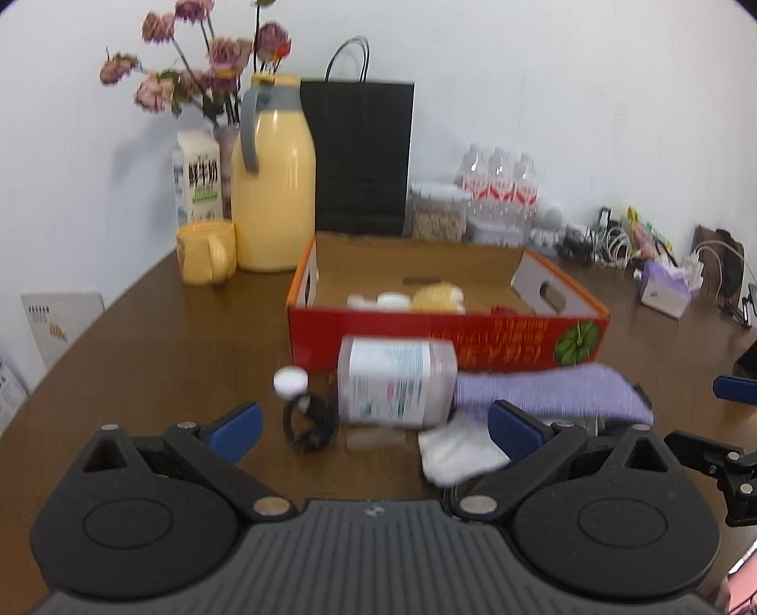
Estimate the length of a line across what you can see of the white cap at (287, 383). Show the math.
Real size: about 3.0 cm
Opposite edges: (273, 383), (307, 383)
Size in pixels = 307 - 273 = 34 px
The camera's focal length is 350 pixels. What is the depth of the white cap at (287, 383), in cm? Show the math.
Depth = focal length * real size / size in pixels = 350 * 3.0 / 34 = 30.9 cm
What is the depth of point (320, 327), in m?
0.297
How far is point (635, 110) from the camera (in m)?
0.664
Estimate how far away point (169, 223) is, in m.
0.731
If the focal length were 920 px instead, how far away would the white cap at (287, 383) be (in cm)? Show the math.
Depth = focal length * real size / size in pixels = 920 * 3.0 / 34 = 81.2 cm
